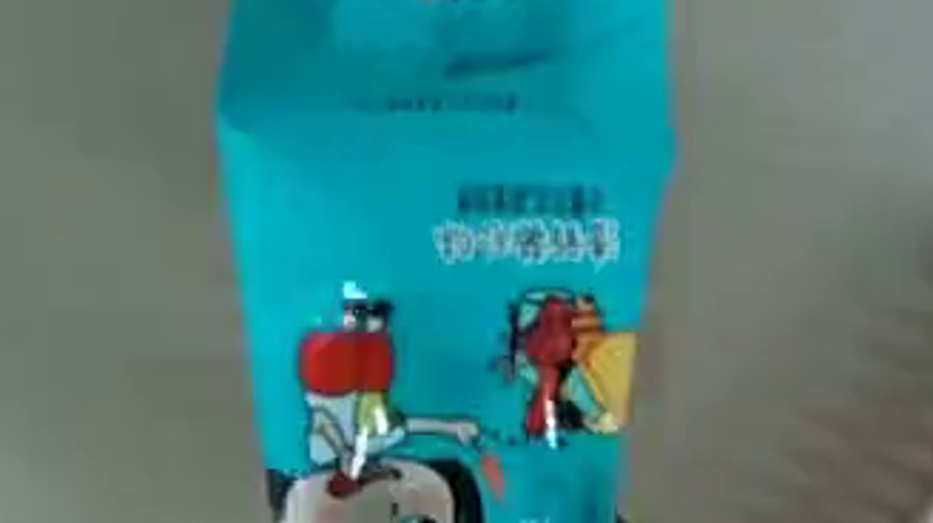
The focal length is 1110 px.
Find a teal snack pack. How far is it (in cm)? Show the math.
Pixel: (448, 160)
Edge pixels: (253, 404), (629, 393)
Size in pixels = sqrt((629 - 253)^2 + (404 - 393)^2) = 376 px
Real size: about 3.8 cm
Depth = focal length * real size / size in pixels = 1110 * 3.8 / 376 = 11.2 cm
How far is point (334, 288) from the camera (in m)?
0.109
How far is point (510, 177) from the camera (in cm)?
10.9
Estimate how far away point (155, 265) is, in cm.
48.8
